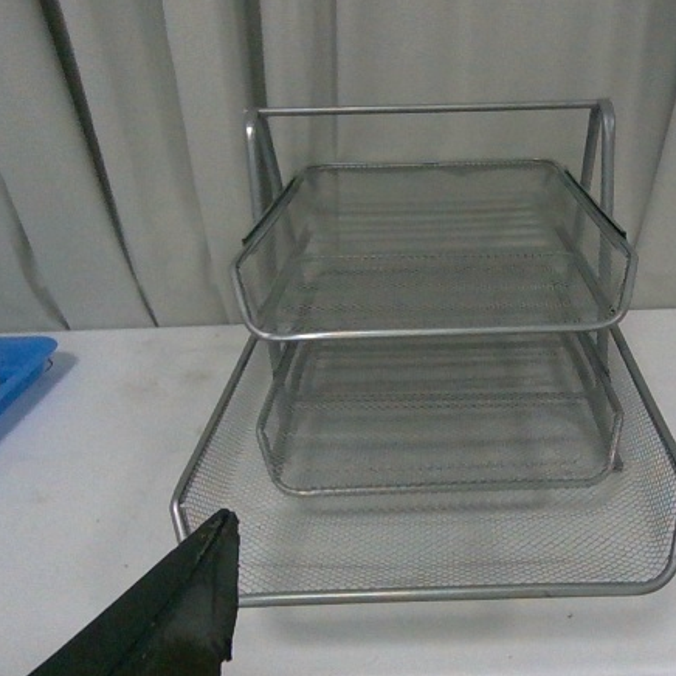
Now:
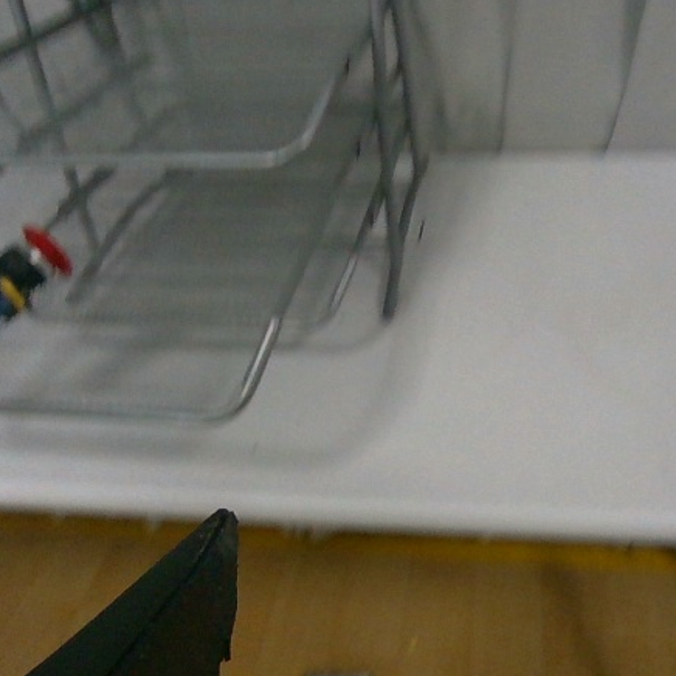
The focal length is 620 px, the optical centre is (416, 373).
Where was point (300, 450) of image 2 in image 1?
hidden
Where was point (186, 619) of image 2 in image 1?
on the gripper
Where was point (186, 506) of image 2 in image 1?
out of view
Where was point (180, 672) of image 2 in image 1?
on the gripper
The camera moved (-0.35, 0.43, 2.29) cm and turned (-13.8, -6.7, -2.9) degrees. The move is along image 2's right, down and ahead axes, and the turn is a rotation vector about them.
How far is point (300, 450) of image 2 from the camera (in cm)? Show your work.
Match in image 1: hidden, so can't triangulate
Depth ≈ 41.5 cm
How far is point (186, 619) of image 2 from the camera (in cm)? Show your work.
Match in image 1: it moves with the camera, so can't triangulate
Depth ≈ 8.1 cm
